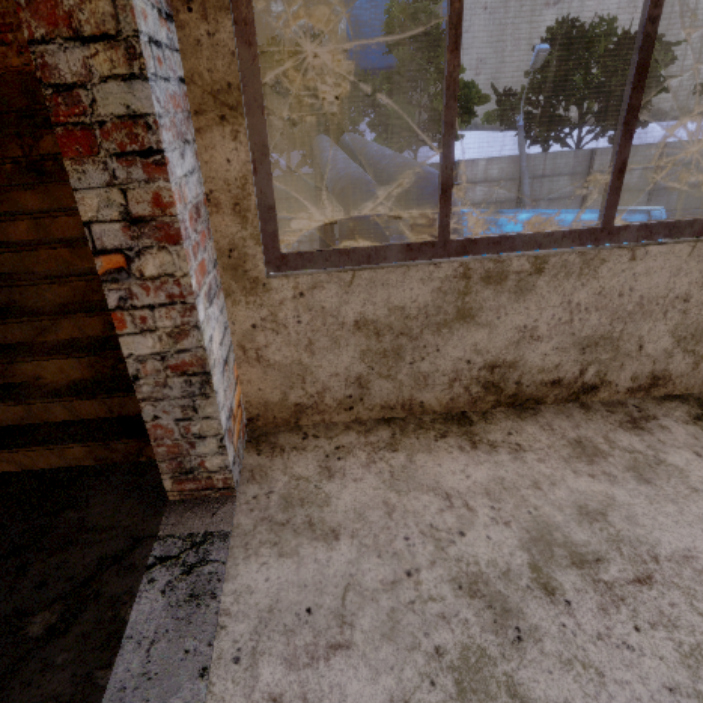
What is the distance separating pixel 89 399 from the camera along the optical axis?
91.0 inches

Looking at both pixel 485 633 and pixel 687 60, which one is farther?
pixel 687 60

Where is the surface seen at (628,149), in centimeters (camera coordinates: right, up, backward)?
(111, 80, -211)

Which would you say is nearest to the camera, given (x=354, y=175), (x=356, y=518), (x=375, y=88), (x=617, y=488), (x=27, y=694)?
(x=27, y=694)

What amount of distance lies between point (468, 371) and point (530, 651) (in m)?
1.32

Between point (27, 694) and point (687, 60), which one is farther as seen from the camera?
point (687, 60)

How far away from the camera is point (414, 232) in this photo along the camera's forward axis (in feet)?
18.8

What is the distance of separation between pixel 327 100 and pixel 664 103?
8024 cm

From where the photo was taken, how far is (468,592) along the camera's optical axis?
5.23ft

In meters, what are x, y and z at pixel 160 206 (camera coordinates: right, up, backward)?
(-0.60, 0.45, -1.50)

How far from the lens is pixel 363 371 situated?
241 cm

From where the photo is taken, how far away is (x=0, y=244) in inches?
110

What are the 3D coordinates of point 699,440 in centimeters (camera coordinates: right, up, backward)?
(158, -42, -230)

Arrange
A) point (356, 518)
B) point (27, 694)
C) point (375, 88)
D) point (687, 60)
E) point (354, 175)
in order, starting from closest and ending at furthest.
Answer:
point (27, 694) → point (356, 518) → point (354, 175) → point (375, 88) → point (687, 60)

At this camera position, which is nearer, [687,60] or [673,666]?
[673,666]

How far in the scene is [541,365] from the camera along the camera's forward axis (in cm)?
250

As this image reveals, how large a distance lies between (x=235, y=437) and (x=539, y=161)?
22.9m

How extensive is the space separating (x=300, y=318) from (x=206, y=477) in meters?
0.84

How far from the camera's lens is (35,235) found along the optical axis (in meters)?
2.90

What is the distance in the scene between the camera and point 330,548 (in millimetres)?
1768

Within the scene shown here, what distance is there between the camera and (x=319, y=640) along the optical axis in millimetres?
1441

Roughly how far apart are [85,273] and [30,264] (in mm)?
414

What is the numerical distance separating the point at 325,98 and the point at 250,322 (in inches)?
892
